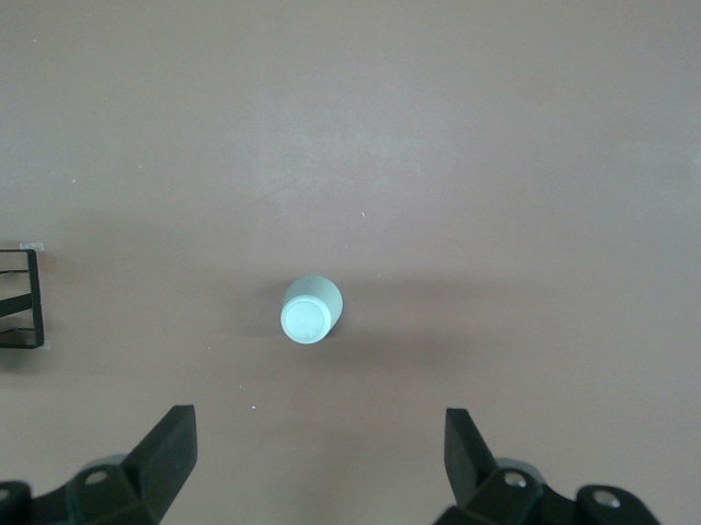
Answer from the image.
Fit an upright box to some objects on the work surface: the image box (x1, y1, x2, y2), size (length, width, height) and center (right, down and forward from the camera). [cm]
light blue cup: [280, 276, 343, 345]; [6.5, 6.4, 8.5]; [-4.3, 5.3, 51.1] cm

